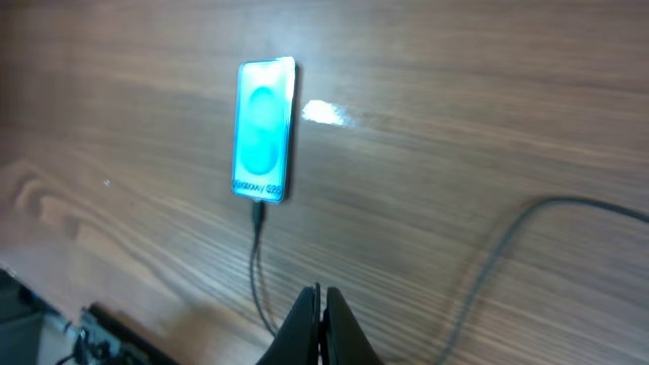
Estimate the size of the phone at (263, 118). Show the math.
Real size: about 14.5 cm
Opposite edges: (257, 199), (268, 60)
Apparent size = sqrt((268 - 257)^2 + (199 - 60)^2) = 139 px
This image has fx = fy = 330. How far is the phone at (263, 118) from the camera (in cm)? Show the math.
Distance = focal length * real size / apparent size = 330 * 14.5 / 139 = 34.4 cm
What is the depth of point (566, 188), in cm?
23.5
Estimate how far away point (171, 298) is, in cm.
43.4
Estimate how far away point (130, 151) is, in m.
0.463
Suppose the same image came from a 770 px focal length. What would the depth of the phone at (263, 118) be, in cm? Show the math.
Distance = focal length * real size / apparent size = 770 * 14.5 / 139 = 80.3 cm
